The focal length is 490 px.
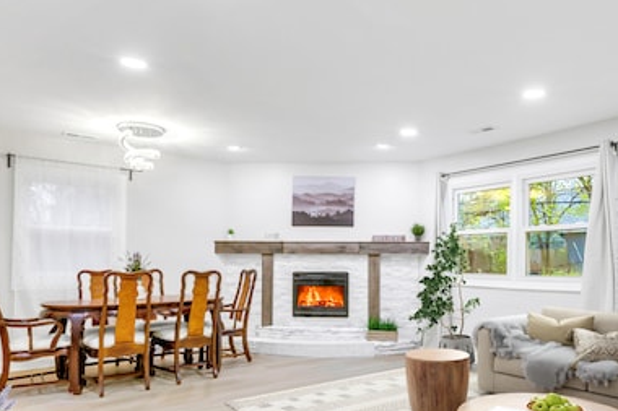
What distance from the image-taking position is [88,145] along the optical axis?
6.27 meters

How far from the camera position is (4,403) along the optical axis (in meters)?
1.78

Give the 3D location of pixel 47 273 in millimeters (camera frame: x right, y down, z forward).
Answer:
(-2796, 782, 5862)

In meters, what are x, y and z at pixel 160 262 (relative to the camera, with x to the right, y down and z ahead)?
(-1.83, 0.75, 6.58)

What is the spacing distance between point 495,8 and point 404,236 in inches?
164

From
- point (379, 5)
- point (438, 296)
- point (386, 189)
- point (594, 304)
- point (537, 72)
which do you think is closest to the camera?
point (379, 5)

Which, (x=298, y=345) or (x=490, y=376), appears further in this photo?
(x=298, y=345)

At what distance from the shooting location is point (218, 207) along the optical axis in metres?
7.08

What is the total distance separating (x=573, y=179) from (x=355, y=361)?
3.11 metres

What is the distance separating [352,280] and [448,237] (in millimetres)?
1540

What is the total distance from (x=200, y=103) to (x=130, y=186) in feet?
7.66

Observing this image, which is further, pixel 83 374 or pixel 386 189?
pixel 386 189

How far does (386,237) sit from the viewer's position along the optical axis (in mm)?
6543

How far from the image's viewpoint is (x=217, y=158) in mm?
6950

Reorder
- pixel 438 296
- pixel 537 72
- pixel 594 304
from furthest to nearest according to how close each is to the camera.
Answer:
pixel 438 296, pixel 594 304, pixel 537 72

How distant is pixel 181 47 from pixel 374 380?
3230 mm

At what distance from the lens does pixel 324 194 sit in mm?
6896

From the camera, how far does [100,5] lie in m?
2.97

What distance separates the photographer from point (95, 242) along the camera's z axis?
20.2 feet

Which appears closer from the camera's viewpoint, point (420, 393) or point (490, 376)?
point (420, 393)

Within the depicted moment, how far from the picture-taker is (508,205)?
551 centimetres

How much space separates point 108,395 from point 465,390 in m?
3.02

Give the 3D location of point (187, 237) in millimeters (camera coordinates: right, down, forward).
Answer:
(-1545, 458, 6823)
